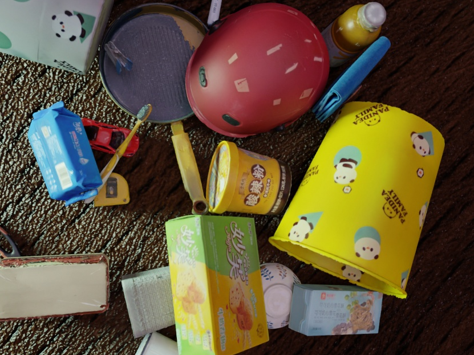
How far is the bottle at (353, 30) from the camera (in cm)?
85.7
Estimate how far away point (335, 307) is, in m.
0.862
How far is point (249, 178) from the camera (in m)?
0.806
